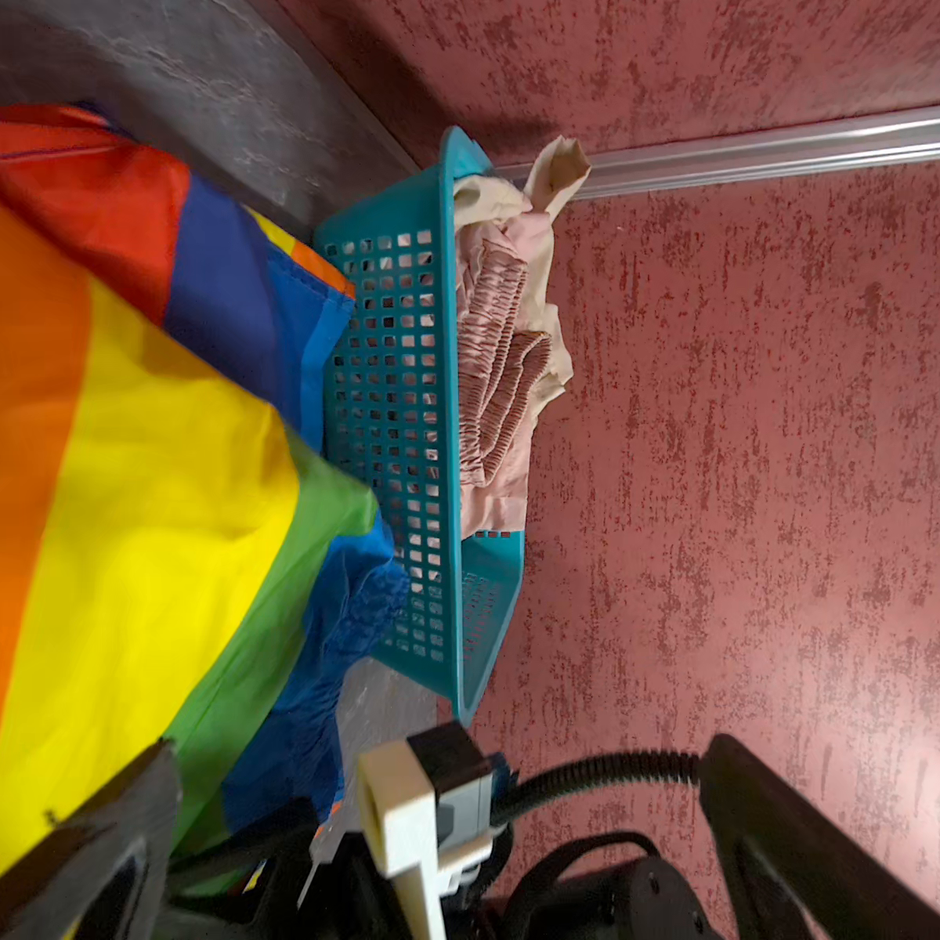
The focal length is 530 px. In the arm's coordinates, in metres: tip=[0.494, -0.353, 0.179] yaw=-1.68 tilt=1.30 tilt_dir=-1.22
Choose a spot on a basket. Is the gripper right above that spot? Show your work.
Basket: pixel (392, 370)
Where the gripper would land: (12, 696)
Error right in the image: about 0.213 m
Error up in the image: about 0.101 m
Image right, in the arm's axes = (cos(yaw), sin(yaw)) = (cos(-1.68), sin(-1.68)) = (-0.109, -0.994)
Image up, in the arm's axes = (-sin(yaw), cos(yaw)) = (0.994, -0.109)
Move = error right * image right + error up * image up = 0.213 * (-0.109, -0.994) + 0.101 * (0.994, -0.109) = (0.077, -0.223) m
Target = tip + move = (0.494, -0.353) + (0.077, -0.223) = (0.571, -0.576) m
Length of the move = sqrt(0.077^2 + (-0.223)^2) = 0.236 m
Lined up (within 0.02 m)? 0.236 >= 0.02, so no
